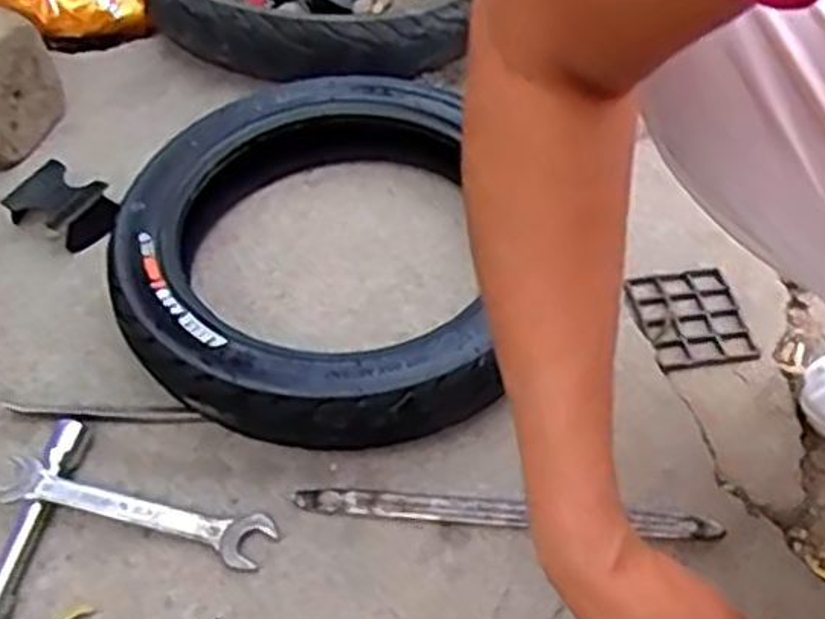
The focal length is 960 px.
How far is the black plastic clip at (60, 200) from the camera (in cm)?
78.5
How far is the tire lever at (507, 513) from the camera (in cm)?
65.6
